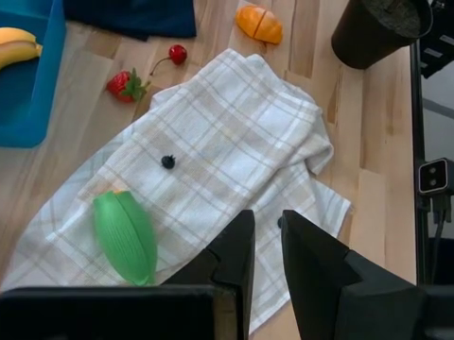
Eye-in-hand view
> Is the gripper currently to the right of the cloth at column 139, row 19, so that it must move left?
yes
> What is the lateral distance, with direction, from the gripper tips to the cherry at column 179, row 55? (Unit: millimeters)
95 millimeters to the left
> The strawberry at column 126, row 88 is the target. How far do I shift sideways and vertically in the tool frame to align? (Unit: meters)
0.145 meters to the left and 0.027 meters up
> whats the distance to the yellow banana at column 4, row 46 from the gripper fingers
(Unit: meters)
0.354 meters
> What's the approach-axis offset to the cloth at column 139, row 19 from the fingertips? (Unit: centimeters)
33.9 centimeters
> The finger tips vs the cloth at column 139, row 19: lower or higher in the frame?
lower
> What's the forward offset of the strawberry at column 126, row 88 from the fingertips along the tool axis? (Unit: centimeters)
26.0 centimeters
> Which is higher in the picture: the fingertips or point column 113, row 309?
the fingertips
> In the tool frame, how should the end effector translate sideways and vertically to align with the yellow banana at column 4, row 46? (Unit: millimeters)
255 millimeters to the left and 71 millimeters up
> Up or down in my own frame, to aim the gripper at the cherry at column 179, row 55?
up
